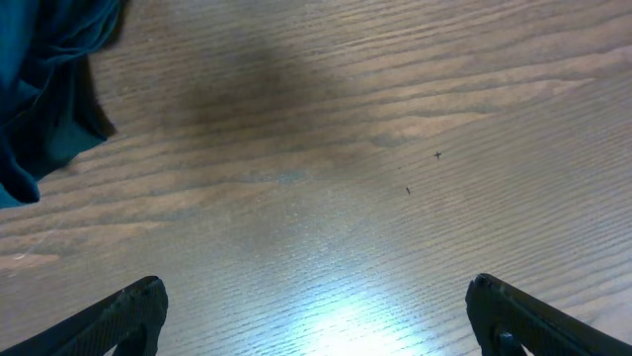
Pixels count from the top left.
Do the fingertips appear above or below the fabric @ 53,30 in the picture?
below
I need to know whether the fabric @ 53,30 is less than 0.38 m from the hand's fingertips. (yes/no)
yes
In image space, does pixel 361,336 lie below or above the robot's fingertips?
below
